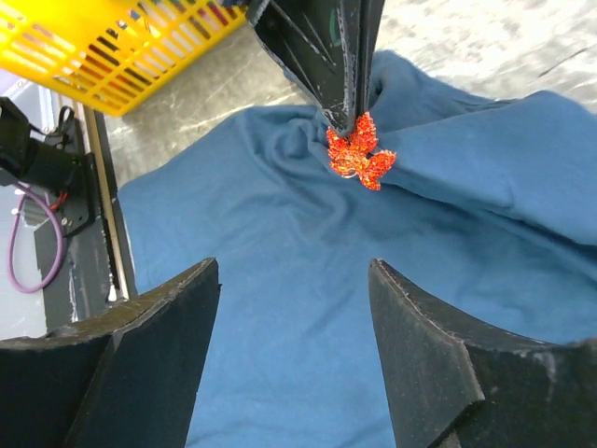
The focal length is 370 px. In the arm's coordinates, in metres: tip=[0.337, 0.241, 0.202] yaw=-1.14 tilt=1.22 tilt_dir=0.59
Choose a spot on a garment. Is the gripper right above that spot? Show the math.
Garment: pixel (291, 308)
Going straight down, the gripper lands at: (386, 306)
Error right in the picture ≈ -0.089 m
Error up in the picture ≈ 0.000 m
Picture right, in the arm's axes = (cos(yaw), sin(yaw)) = (cos(-1.14), sin(-1.14)) = (0.418, -0.909)
Picture up, in the arm's axes = (-sin(yaw), cos(yaw)) = (0.909, 0.418)
Move = error right × picture right + error up × picture up = -0.089 × (0.418, -0.909) + 0.000 × (0.909, 0.418) = (-0.037, 0.081) m
Target = tip + move = (0.337, 0.241) + (-0.037, 0.081) = (0.300, 0.322) m
Length of the move = √((-0.037)² + 0.081²) = 0.089 m
Lined up (within 0.02 m)? 0.089 ≥ 0.02, so no
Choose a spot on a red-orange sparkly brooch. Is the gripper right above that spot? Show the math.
Red-orange sparkly brooch: pixel (351, 158)
Going straight down, the gripper lands at: (386, 306)
Error right in the picture ≈ 0.010 m (measured in the arm's xy plane; from this camera angle, the point appears left of the landing spot)
Error up in the picture ≈ 0.076 m
Picture right, in the arm's axes = (cos(yaw), sin(yaw)) = (cos(-1.14), sin(-1.14)) = (0.418, -0.909)
Picture up, in the arm's axes = (-sin(yaw), cos(yaw)) = (0.909, 0.418)
Move = error right × picture right + error up × picture up = 0.010 × (0.418, -0.909) + 0.076 × (0.909, 0.418) = (0.073, 0.023) m
Target = tip + move = (0.337, 0.241) + (0.073, 0.023) = (0.410, 0.264) m
Length of the move = √(0.073² + 0.023²) = 0.077 m
Lined up (within 0.02 m)? 0.077 ≥ 0.02, so no
